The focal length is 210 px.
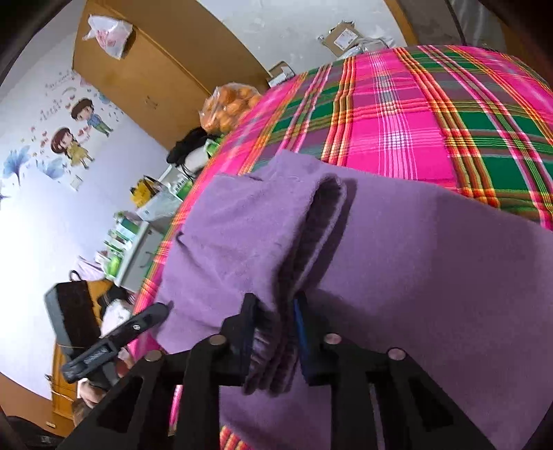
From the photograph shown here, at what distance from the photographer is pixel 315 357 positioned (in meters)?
0.072

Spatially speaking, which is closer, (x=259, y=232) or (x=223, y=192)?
(x=259, y=232)

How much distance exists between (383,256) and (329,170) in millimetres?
90

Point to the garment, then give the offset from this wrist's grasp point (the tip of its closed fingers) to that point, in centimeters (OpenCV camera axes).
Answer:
(432, 277), offset (8.2, -1.9, -4.1)

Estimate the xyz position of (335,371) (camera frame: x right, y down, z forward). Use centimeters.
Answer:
(2.2, 4.6, 6.4)

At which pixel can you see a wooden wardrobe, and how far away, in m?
[156,80], 0.788 m

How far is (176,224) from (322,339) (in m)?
0.349

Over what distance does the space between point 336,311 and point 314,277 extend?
1.10 inches

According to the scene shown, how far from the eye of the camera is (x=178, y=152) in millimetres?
837

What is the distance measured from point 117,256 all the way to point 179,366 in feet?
4.288

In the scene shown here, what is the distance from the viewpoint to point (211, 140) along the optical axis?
0.773m

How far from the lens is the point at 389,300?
0.099 meters

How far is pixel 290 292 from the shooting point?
133 millimetres

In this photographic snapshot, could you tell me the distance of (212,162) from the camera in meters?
0.411

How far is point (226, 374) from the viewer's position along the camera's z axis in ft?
0.216

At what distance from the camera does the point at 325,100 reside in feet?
0.892

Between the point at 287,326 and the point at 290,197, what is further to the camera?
the point at 290,197

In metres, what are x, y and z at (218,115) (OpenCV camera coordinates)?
(-0.227, -0.519, 0.728)

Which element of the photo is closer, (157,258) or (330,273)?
(330,273)
